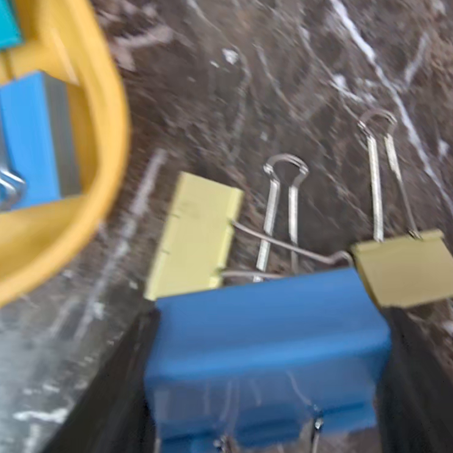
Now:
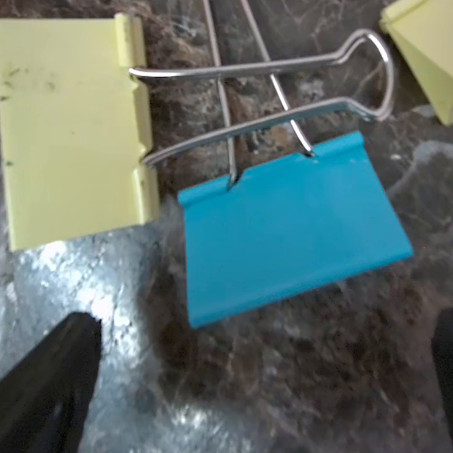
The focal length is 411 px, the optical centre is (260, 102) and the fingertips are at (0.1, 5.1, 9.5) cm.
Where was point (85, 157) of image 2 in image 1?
[197, 261]
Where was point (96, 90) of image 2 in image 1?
[213, 225]
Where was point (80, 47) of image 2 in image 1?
[215, 200]
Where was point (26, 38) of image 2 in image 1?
[195, 187]
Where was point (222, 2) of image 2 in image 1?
[281, 197]
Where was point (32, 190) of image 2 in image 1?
[169, 270]
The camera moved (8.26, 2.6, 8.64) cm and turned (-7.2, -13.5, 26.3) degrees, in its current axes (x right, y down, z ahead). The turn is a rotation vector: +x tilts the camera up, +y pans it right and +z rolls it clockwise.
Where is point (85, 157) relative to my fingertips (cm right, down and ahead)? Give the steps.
In image 1: (197, 261)
Lens distortion: small
Without the rotation = (197, 261) rotated by (7.2, 13.5, -26.3) degrees = (355, 196)
Parallax in x = 355 - 85 = 270 px
Pixels from centre = 355 - 260 = 95 px
Depth = (focal length * move right - pixels from centre * move ahead) / parallax = (411 * 8.26 - 95 * 8.64) / 270 = (3394.86 - 820.8) / 270 = 2574.06 / 270 = 9.5 cm
Right of the camera = (x - centre x) * depth / focal length = (85 - 260) * 9.5 / 411 = -4.0 cm
Down from the camera = (y - centre y) * depth / focal length = (157 - 102) * 9.5 / 411 = 1.3 cm
From the fingertips = (right, down, depth) - fingertips = (-4.0, 1.3, 9.5) - (0.1, 5.1, 9.5) = (-4.1, -3.8, 0.0) cm
Would closing now pinch that exact spot? no
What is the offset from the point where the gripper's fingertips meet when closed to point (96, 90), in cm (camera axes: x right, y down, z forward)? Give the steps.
In image 1: (213, 225)
Lens distortion: small
Without the rotation = (213, 225) rotated by (7.2, 13.5, -26.3) degrees = (354, 160)
Parallax in x = 354 - 96 = 258 px
Pixels from centre = 354 - 260 = 94 px
Depth = (focal length * move right - pixels from centre * move ahead) / parallax = (411 * 8.26 - 94 * 8.64) / 258 = (3394.86 - 812.16) / 258 = 2582.7 / 258 = 10.0 cm
Right of the camera = (x - centre x) * depth / focal length = (96 - 260) * 10.0 / 411 = -4.0 cm
Down from the camera = (y - centre y) * depth / focal length = (90 - 102) * 10.0 / 411 = -0.3 cm
From the fingertips = (right, down, depth) - fingertips = (-4.0, -0.3, 10.0) - (0.1, 5.1, 9.5) = (-4.1, -5.4, 0.5) cm
Would closing now pinch that exact spot? no
